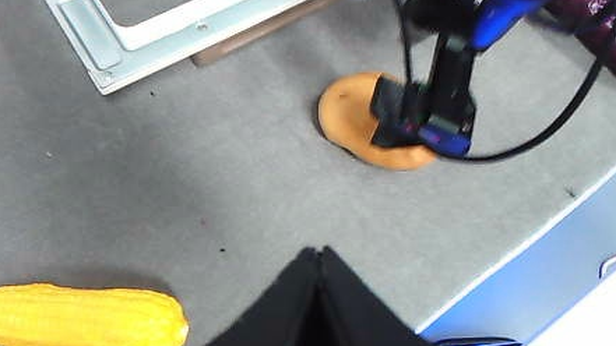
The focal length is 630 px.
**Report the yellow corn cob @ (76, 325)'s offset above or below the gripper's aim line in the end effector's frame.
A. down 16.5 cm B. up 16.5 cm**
A

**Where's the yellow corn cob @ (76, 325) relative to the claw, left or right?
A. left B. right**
A

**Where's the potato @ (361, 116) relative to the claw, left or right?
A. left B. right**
B

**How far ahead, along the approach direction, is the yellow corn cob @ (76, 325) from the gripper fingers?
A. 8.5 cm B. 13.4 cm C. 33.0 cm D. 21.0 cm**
D

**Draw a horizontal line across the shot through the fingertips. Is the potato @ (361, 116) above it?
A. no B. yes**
B

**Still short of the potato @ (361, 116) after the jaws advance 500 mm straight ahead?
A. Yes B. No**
B

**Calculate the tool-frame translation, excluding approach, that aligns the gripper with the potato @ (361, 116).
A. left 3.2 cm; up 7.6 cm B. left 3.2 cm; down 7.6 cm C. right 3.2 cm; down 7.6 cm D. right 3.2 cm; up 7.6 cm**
C

